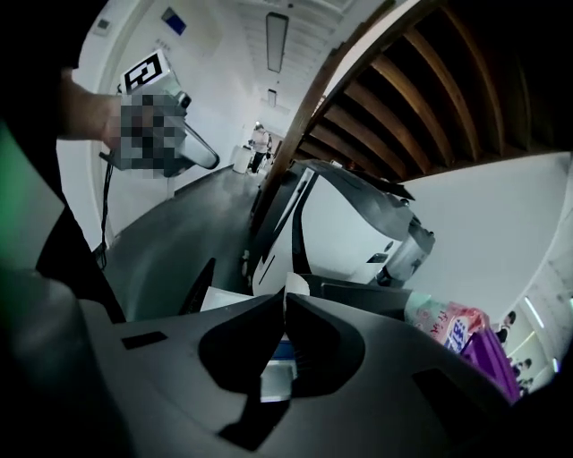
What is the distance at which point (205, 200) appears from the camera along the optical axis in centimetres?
185.6

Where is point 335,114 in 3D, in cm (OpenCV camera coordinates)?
(42.1, -95.3, 88.7)

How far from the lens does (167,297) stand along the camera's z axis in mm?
693

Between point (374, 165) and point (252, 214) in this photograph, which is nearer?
point (374, 165)

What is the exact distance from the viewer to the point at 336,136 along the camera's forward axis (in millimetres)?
1164

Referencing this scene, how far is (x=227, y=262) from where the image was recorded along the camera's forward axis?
1189mm

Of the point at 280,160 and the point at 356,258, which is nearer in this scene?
the point at 356,258

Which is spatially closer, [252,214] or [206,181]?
[252,214]

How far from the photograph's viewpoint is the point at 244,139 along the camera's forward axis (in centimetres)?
362.0

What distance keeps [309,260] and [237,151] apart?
162.62 inches

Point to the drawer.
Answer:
(271,382)

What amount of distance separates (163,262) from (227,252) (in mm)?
594

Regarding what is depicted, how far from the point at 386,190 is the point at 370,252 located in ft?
0.873

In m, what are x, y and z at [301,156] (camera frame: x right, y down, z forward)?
(0.204, -0.891, 1.543)

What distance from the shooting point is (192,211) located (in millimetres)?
1526

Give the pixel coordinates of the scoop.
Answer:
(297, 285)

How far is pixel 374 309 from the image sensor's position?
24.3 centimetres

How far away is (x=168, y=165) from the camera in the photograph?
15.8 centimetres

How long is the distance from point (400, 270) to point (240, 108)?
12.593ft
